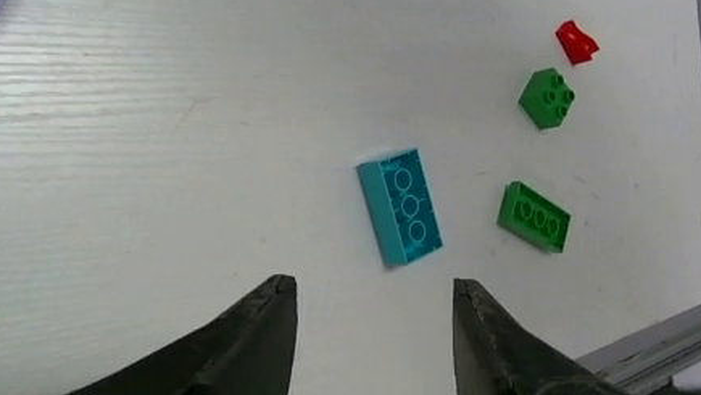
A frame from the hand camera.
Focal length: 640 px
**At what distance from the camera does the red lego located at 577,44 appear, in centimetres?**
~50.1 centimetres

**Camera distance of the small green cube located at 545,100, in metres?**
~0.461 metres

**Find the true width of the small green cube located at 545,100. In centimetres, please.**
~3.6 centimetres

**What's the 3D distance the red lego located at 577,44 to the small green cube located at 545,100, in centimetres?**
~7.5 centimetres

